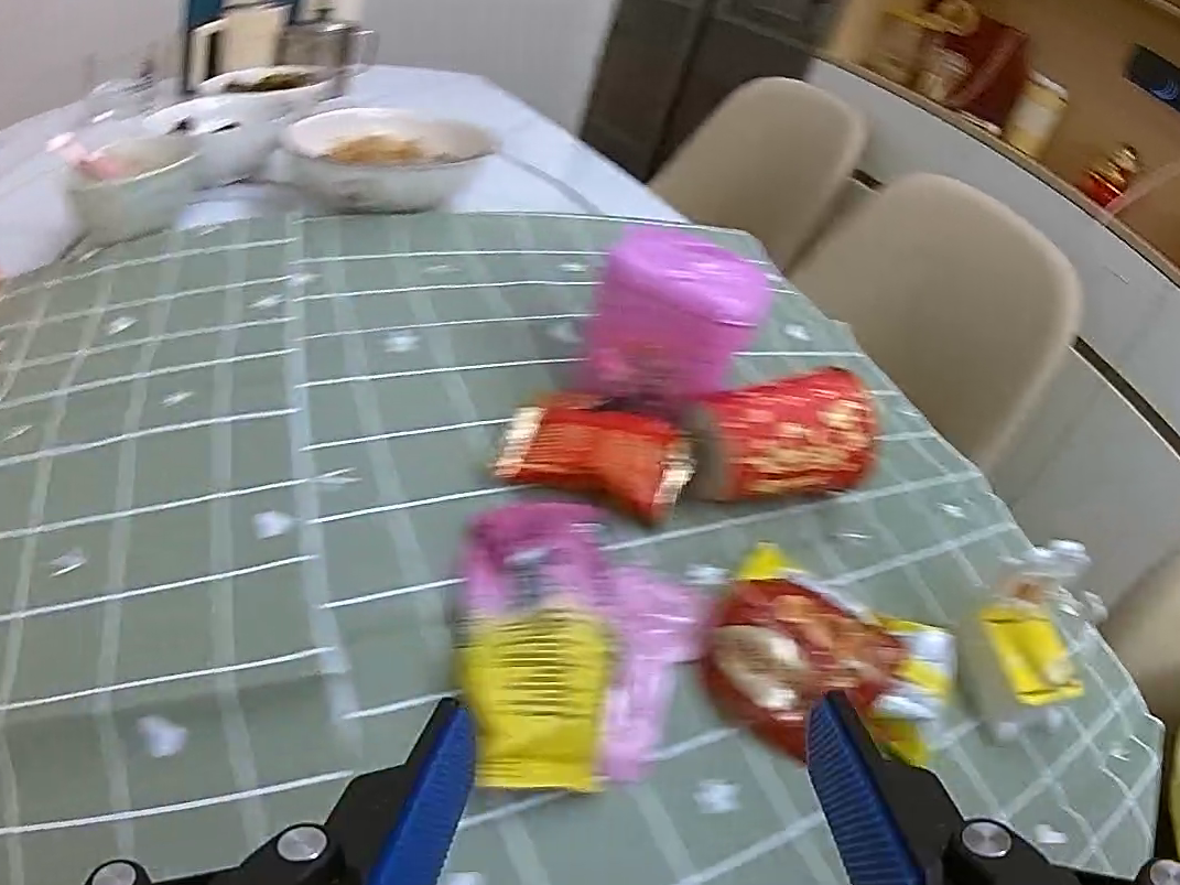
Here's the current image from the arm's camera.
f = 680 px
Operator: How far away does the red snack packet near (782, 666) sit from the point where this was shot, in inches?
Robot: Roughly 10.2 in.
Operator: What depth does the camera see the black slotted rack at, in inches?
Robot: Not visible.
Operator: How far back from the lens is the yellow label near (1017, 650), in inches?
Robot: Roughly 11.7 in.
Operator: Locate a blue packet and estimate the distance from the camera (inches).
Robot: Can't see any blue packet.
